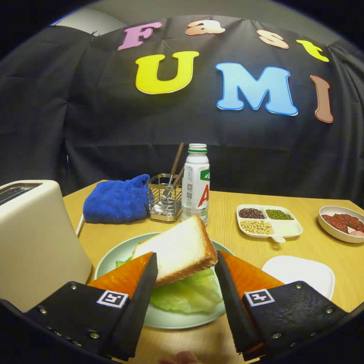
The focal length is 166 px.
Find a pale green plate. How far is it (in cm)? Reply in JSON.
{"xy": [108, 263], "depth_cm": 21.2}
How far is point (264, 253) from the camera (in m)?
0.27
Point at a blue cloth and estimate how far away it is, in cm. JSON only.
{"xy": [115, 202], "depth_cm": 38.0}
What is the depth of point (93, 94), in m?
0.66
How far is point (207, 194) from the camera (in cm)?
34.6
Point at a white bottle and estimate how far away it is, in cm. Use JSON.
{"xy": [197, 185], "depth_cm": 32.9}
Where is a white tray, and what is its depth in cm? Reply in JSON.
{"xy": [300, 273], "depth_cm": 18.6}
